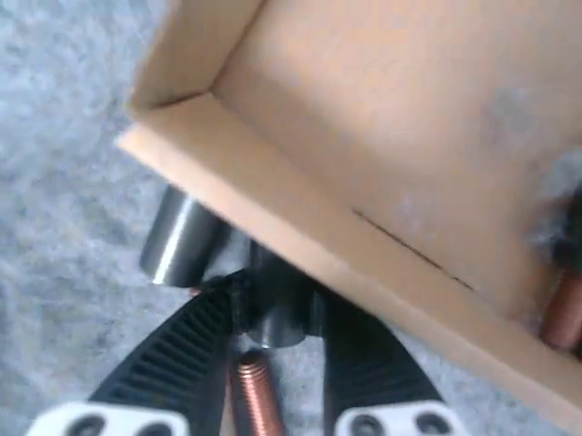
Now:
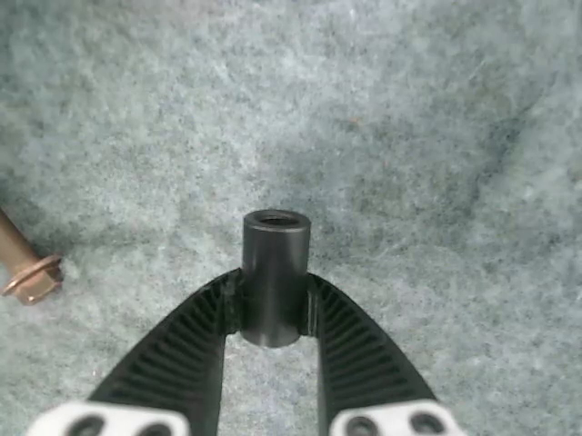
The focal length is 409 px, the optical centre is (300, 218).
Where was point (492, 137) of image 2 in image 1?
out of view
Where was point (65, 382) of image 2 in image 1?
out of view
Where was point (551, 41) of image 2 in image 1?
out of view
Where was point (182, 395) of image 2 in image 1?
on the gripper
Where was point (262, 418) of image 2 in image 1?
out of view
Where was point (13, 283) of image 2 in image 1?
out of view
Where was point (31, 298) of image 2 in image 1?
out of view
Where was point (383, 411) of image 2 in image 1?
on the gripper
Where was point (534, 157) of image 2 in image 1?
out of view
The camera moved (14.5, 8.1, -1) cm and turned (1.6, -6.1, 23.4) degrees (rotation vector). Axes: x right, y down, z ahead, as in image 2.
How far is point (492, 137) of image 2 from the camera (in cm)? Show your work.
Same point in image 1: out of view, so can't triangulate
Depth by eye ≈ 12.9 cm
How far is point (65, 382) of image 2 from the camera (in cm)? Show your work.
Same point in image 1: out of view, so can't triangulate
Depth by eye ≈ 15.6 cm
